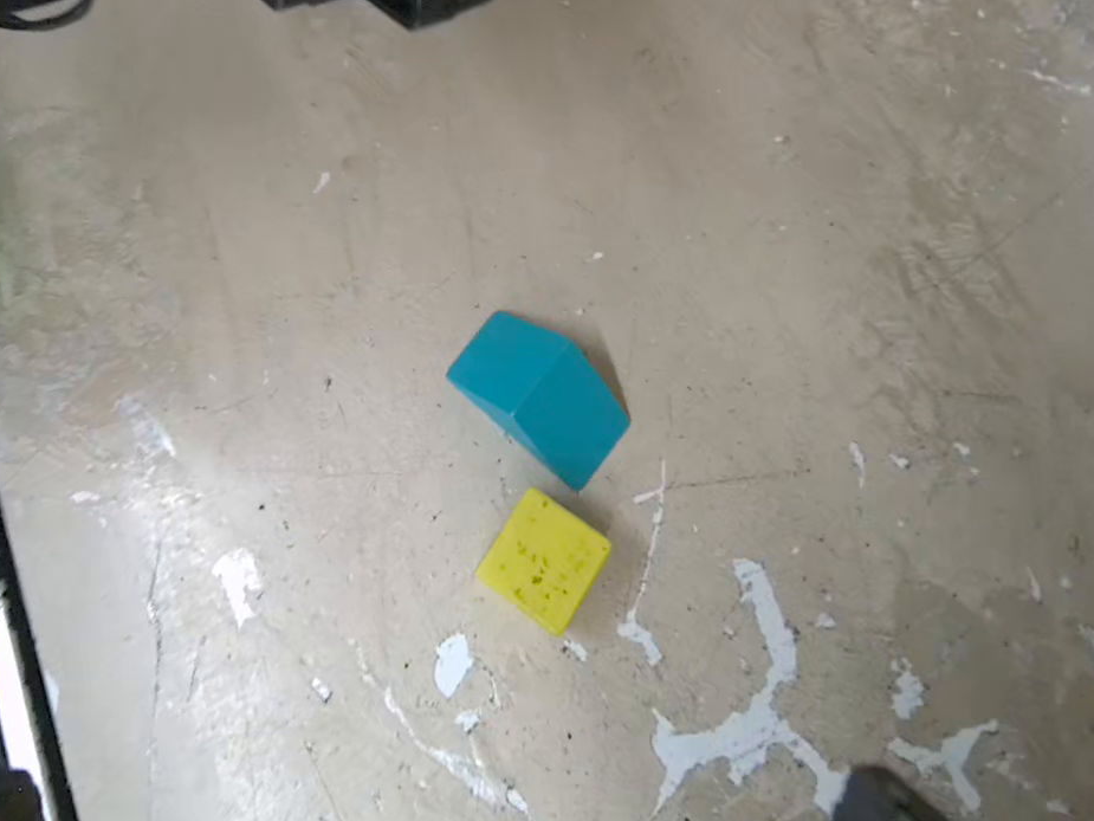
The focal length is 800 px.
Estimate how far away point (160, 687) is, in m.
0.260
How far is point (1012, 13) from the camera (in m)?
0.290
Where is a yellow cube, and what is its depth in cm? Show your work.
Position in the image: (543, 561)
Edges: (516, 607), (575, 515)
Apparent size = sqrt((575 - 516)^2 + (607 - 515)^2) = 109 px
Real size ≈ 3.0 cm
Distance from the camera = focal length * real size / apparent size = 800 * 3.0 / 109 = 22.0 cm
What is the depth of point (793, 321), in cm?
27.1
